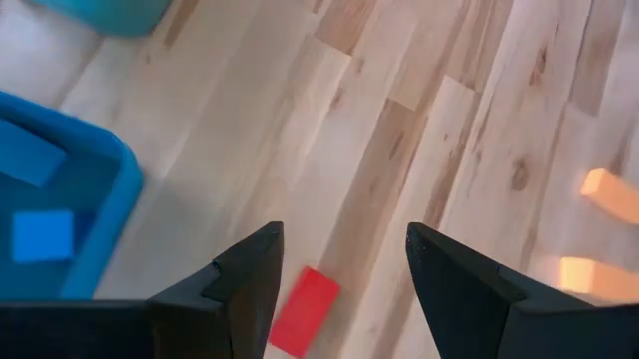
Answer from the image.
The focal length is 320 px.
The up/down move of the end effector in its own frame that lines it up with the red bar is 12.3 cm down.
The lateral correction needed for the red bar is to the left.
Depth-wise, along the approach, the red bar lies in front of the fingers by 9.0 cm.
